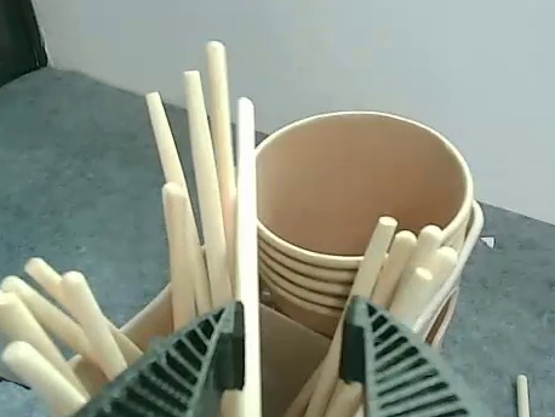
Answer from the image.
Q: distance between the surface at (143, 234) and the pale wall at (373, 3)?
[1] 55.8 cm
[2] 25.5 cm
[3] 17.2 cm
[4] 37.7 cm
[2] 25.5 cm

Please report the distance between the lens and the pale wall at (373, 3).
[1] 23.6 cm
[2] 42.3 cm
[2] 42.3 cm

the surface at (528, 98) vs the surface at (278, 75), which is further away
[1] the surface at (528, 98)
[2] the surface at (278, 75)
[2] the surface at (278, 75)

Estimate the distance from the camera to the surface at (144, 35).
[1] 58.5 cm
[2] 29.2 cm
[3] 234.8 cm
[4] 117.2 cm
[1] 58.5 cm

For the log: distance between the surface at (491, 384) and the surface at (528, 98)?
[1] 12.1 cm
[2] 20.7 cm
[2] 20.7 cm

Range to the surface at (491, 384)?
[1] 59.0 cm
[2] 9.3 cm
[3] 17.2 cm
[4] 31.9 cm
[4] 31.9 cm

